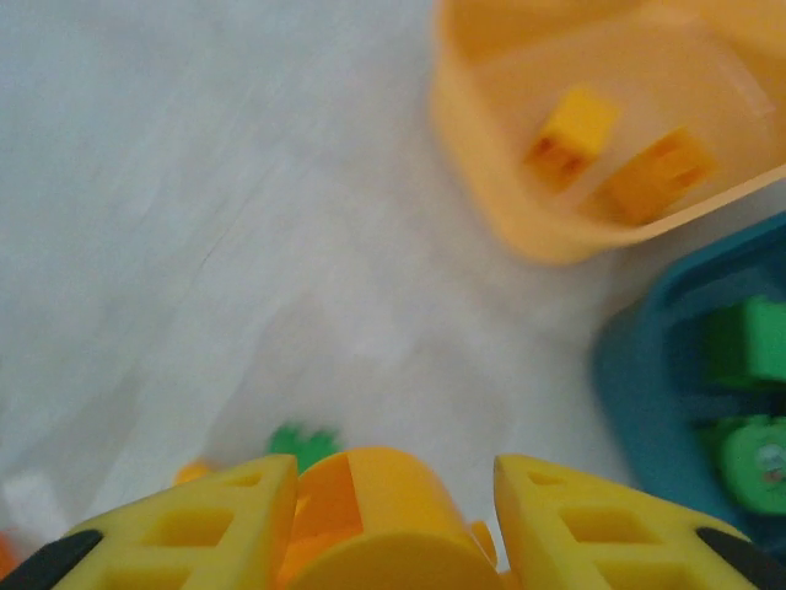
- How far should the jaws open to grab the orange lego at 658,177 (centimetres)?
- Best guess: 3.2 centimetres.
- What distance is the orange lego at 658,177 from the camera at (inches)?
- Roughly 10.0 inches.
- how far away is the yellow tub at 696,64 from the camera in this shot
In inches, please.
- Close to 13.0 inches.
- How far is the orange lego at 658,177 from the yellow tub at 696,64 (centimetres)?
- Just about 14.2 centimetres.
